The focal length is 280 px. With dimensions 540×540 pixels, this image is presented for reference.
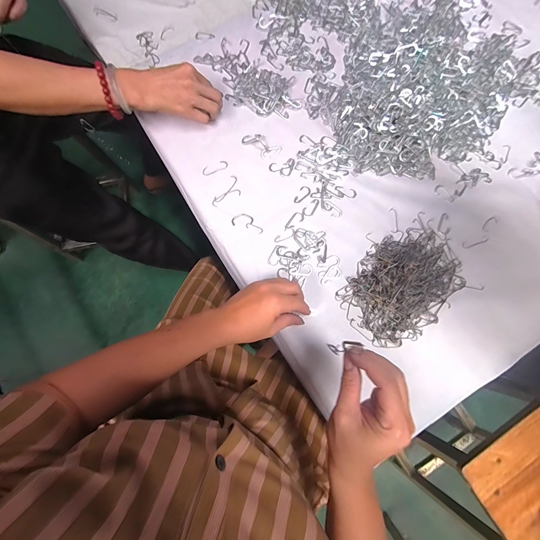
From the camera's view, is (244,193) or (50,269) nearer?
(244,193)

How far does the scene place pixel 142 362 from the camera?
31.4cm

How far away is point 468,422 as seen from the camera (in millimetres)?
1001

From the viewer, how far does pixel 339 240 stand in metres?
0.44

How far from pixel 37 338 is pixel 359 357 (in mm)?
1441

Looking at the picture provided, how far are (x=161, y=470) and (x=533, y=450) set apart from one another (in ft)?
2.28

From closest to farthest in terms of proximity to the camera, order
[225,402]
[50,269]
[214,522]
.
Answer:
[214,522] → [225,402] → [50,269]

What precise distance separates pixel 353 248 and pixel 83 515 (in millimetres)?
413

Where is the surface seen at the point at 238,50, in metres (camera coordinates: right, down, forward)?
(-0.060, -0.415, 0.521)

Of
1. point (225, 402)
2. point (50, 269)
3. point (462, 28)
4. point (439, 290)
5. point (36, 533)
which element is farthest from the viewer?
point (50, 269)

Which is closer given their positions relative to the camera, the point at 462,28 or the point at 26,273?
the point at 462,28

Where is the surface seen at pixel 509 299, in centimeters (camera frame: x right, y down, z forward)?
(36.7, 4.6, 42.2)

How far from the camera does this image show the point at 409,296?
1.345 feet

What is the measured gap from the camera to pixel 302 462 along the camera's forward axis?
402 millimetres

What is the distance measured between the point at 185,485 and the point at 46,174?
679 millimetres

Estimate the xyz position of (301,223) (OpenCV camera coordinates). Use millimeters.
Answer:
(51, -76, 448)

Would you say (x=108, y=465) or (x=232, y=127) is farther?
(x=232, y=127)

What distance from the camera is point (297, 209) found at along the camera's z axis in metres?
0.45

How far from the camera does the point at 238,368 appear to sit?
18.79 inches

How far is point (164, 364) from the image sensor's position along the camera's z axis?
320mm

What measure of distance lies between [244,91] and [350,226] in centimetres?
31.2

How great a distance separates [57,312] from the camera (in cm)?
119.8

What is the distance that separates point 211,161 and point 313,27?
1.145 ft
